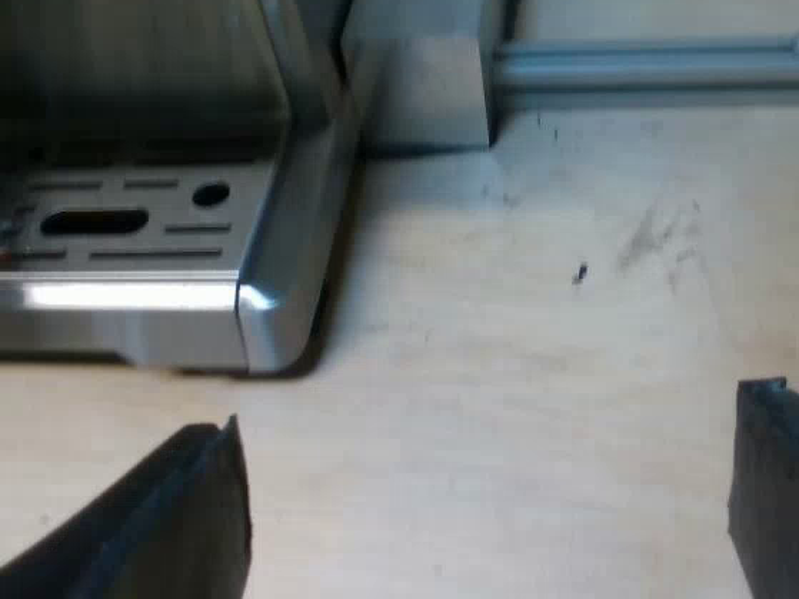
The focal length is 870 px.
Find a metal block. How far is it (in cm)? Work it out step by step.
Location: (423, 27)
Edges: (348, 21), (499, 38)
Size in the image = √((499 - 348)² + (38 - 21)²) = 152 px
True size ≈ 9.0 cm
Distance = focal length × true size / size in the image = 870 × 9.0 / 152 = 51.5 cm
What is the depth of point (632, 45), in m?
0.528
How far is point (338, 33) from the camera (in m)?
0.487
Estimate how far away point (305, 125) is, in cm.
47.1
